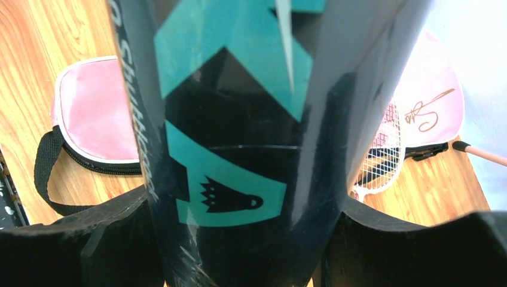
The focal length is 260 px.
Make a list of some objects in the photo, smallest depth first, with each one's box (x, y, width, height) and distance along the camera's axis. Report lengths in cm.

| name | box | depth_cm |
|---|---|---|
| pink racket bag | [34, 56, 107, 160] | 21.9 |
| white badminton racket | [352, 99, 53, 103] | 39.1 |

